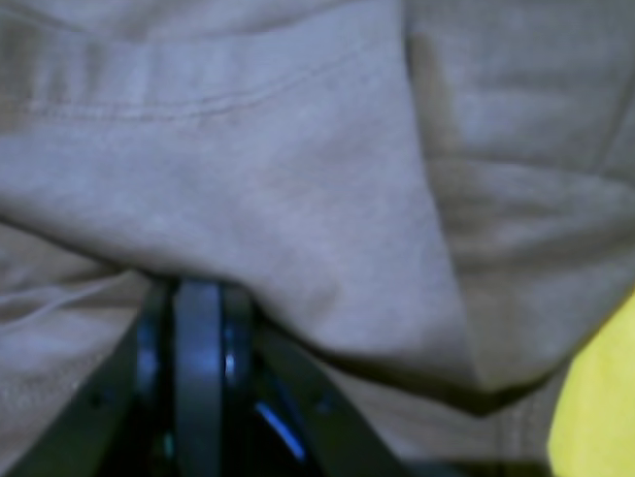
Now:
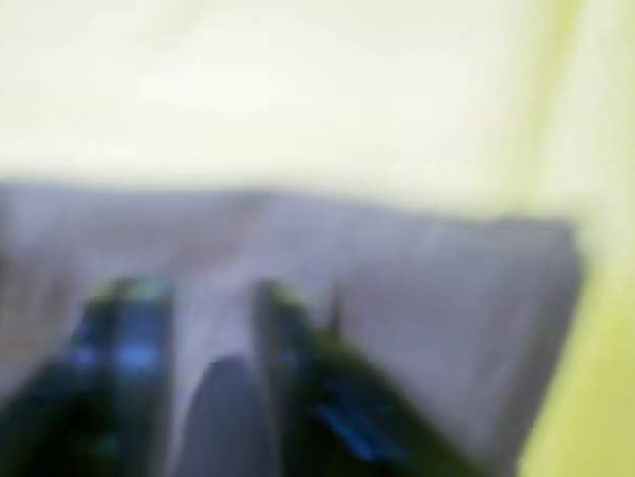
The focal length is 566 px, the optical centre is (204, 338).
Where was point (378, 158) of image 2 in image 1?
out of view
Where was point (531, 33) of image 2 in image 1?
out of view
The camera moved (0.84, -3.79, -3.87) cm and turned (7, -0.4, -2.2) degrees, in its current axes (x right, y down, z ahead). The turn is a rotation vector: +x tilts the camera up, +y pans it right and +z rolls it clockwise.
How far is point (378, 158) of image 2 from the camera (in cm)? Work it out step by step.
Same point in image 1: out of view, so can't triangulate
Estimated depth ~ 17.3 cm
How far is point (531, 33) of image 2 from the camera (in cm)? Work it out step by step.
Same point in image 1: out of view, so can't triangulate
Estimated depth ~ 17.6 cm
